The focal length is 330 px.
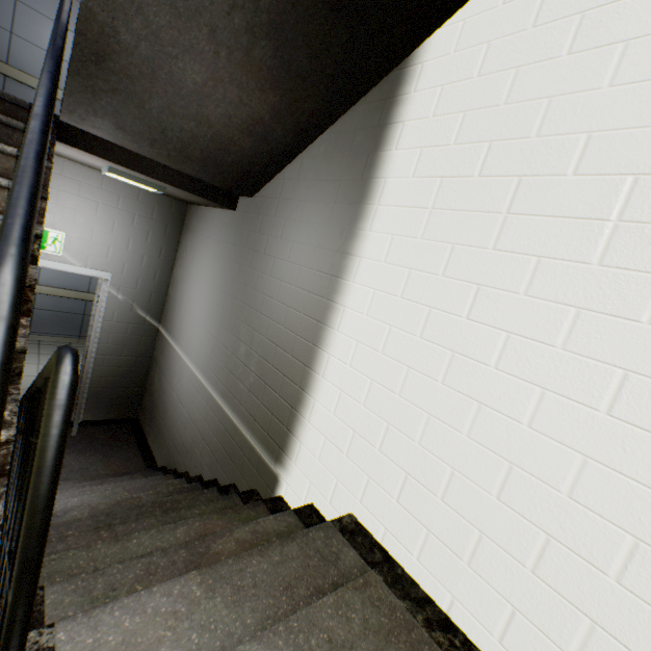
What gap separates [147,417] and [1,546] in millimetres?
3254

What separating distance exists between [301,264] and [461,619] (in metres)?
2.23

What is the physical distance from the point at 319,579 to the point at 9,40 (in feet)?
28.0

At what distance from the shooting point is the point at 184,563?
4.97ft

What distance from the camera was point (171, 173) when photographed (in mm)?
3092

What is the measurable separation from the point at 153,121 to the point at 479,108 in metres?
2.18

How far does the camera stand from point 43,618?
1.17 m

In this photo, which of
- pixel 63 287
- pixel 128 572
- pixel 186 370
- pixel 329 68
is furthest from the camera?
pixel 63 287

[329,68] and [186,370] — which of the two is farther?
[186,370]

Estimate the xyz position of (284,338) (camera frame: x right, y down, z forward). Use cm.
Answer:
(-32, 11, 263)

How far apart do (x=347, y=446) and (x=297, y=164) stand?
225cm

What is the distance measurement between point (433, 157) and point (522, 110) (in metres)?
0.44

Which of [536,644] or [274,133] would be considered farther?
[274,133]

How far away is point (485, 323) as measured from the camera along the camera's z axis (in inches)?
59.2

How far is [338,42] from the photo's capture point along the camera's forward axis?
195cm

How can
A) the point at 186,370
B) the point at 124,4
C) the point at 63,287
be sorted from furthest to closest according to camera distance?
1. the point at 63,287
2. the point at 186,370
3. the point at 124,4

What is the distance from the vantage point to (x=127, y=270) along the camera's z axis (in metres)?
4.52

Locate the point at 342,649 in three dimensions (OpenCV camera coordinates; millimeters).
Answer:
(62, 1172, 1194)

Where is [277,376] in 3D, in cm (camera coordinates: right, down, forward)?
(-38, 41, 264)

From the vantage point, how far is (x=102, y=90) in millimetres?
2171

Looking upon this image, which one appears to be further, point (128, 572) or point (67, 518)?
point (67, 518)

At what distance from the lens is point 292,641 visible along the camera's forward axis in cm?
117

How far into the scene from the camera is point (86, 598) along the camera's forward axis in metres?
1.27
